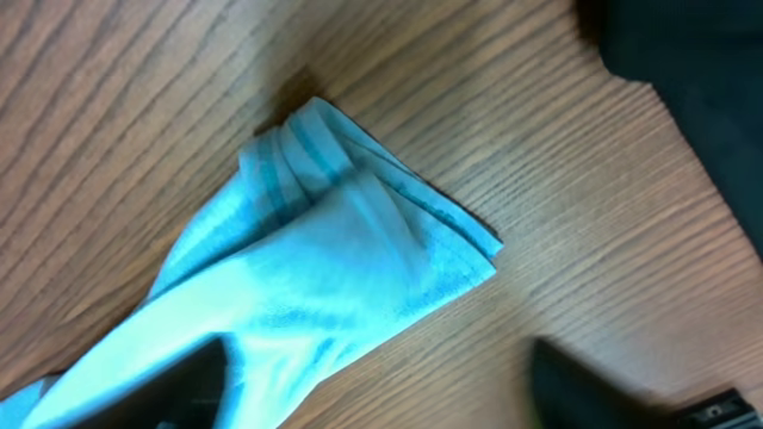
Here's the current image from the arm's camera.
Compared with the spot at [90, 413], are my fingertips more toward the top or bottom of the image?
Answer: Top.
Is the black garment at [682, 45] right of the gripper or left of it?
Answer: Right.
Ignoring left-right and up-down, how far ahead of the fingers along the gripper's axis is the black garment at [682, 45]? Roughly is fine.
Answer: About 8 centimeters.
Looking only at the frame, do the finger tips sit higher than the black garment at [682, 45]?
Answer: No.
